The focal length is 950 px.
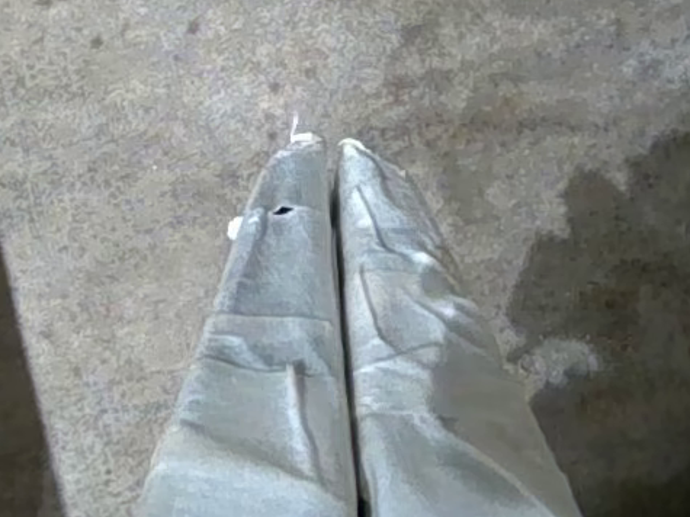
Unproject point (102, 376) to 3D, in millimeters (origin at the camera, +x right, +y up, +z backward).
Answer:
(-143, -69, -541)

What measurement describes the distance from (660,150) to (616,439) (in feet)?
0.56

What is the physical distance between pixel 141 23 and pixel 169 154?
74mm

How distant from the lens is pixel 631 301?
0.56m

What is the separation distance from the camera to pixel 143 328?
538mm

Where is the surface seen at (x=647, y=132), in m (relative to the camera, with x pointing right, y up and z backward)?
(0.165, 0.071, -0.539)

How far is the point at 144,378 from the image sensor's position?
0.54 meters

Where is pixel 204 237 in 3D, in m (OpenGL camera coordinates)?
(-0.082, 0.012, -0.530)

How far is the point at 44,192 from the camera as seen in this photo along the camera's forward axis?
519 millimetres

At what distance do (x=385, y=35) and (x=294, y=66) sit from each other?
5.3 centimetres

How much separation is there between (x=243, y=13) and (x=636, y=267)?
10.41 inches

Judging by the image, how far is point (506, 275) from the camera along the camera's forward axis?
1.798 ft

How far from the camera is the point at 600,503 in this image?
0.58 m

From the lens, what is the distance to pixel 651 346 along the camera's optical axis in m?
0.56

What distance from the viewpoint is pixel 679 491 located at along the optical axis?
22.86 inches

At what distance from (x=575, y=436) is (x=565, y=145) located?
0.17 metres

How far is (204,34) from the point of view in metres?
0.51
